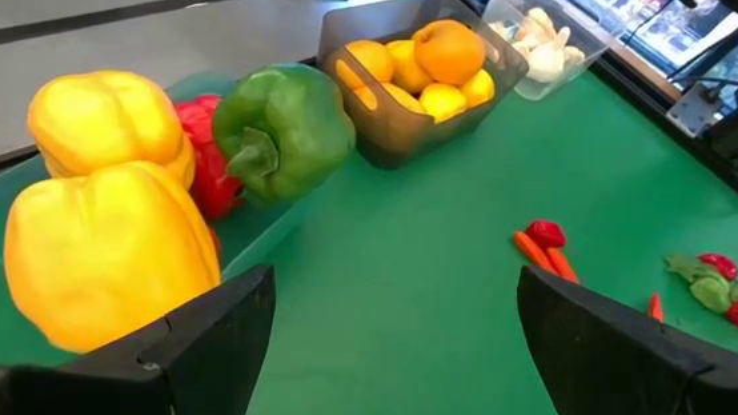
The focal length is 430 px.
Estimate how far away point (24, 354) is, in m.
0.244
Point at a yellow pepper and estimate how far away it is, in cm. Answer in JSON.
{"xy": [109, 251], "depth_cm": 16.2}
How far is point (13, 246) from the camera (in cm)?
16.1
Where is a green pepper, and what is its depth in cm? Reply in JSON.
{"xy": [284, 128], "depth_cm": 22.8}
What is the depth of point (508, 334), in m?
0.350
